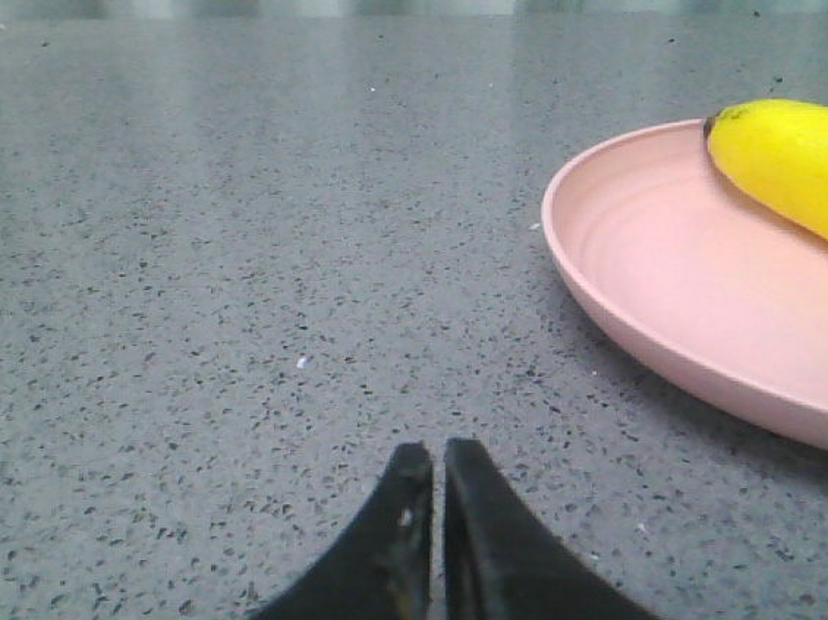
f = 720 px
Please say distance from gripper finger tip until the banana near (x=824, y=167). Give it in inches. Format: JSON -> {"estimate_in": 7.9}
